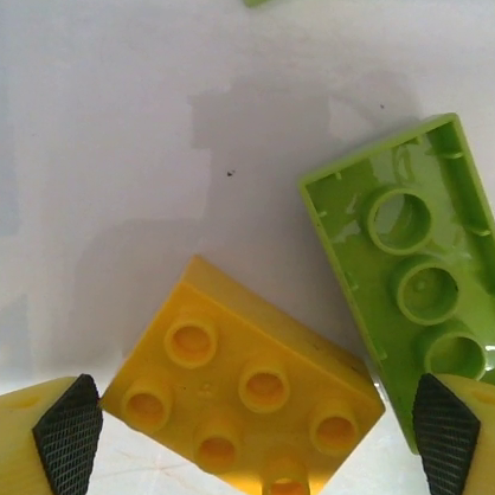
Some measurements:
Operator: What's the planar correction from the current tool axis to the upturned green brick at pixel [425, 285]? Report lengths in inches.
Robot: The in-plane displacement from the gripper axis to the upturned green brick at pixel [425, 285] amounts to 1.3 in right and 0.8 in up.
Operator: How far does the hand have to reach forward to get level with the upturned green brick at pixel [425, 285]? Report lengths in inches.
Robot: The upturned green brick at pixel [425, 285] lies ahead of the gripper tips, along the gripper axis, by 0.4 in.
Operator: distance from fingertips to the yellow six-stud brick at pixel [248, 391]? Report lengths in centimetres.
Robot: Distance from the claw tips to the yellow six-stud brick at pixel [248, 391] is estimated at 0.8 cm.
